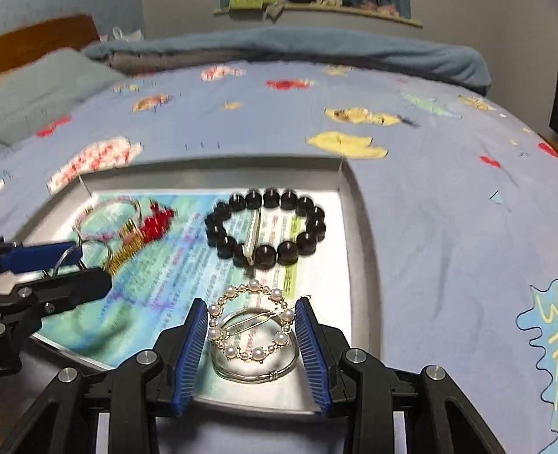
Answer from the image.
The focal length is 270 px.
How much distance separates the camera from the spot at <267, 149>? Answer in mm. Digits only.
312

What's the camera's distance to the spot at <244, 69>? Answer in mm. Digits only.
799

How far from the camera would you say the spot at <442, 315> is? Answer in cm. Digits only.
13.8

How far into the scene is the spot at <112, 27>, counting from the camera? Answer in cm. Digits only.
129.5

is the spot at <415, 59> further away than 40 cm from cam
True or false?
true

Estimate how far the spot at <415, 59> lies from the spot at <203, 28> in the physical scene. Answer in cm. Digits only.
176.8

